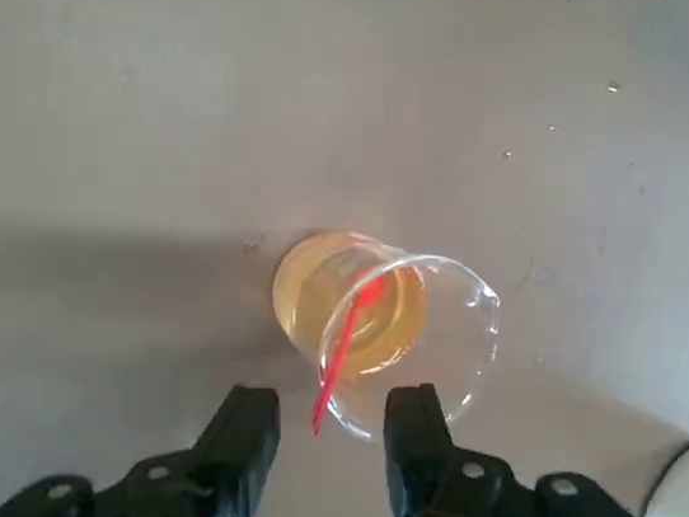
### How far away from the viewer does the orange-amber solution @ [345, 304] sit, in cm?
~17.7 centimeters

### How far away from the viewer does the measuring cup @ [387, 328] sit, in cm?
~26.3 centimeters

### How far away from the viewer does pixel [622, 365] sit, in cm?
~37.1 centimeters

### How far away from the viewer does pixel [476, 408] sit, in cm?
~32.9 centimeters

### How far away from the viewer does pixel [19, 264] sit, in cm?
~22.2 centimeters

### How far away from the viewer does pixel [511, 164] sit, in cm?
~29.8 centimeters

